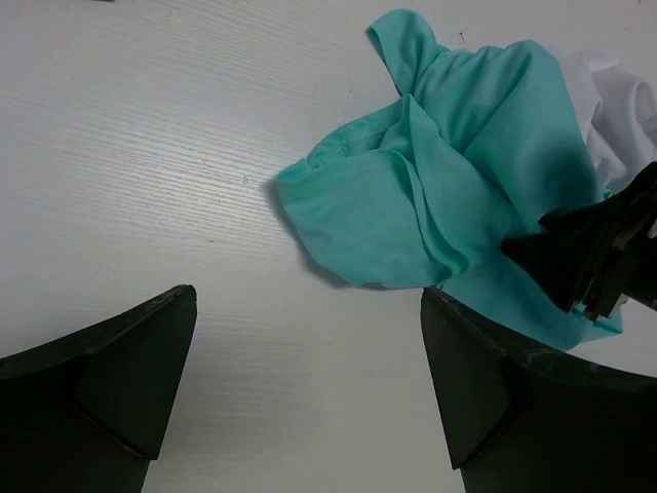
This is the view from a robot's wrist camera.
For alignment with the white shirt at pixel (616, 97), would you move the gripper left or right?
right

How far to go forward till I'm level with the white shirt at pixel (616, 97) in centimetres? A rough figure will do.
26

